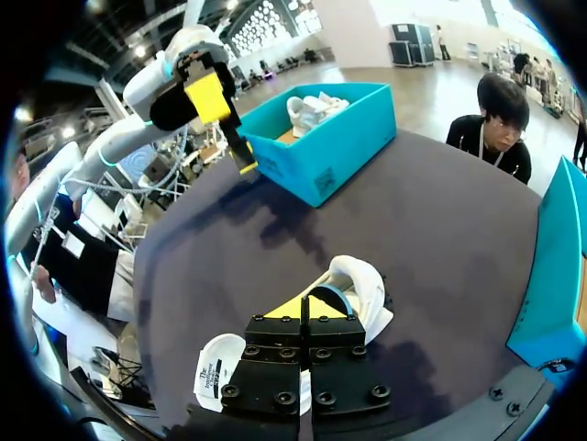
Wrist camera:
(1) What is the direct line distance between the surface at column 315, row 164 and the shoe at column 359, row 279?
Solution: Approximately 21.5 cm.
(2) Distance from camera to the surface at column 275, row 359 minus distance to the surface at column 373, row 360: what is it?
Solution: Approximately -12.6 cm.
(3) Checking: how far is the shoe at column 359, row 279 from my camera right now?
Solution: Approximately 15.2 cm.
